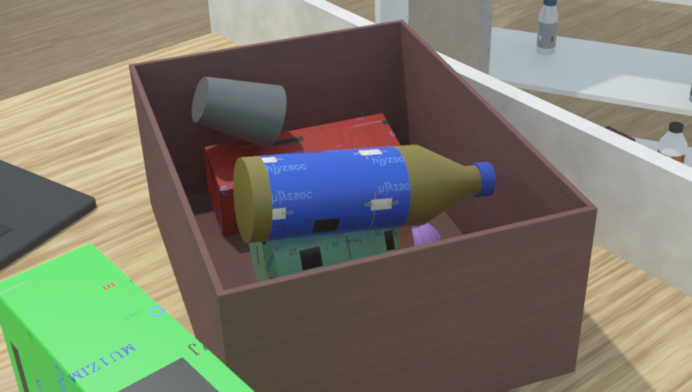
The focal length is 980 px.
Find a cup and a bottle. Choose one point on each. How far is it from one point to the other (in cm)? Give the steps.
Cup: pixel (241, 109), depth ~ 97.1 cm
Bottle: pixel (349, 191), depth ~ 78.5 cm
Gap in the image plane ~ 13.5 cm
Depth gap = 97.1 - 78.5 = 18.6 cm
Total distance = sqrt(gap in the image plane**2 + depth gap**2) = sqrt(13.5**2 + 18.6**2) = 23.0 cm
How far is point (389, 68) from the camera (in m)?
1.097
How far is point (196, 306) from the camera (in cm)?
83.7
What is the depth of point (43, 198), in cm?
108.8
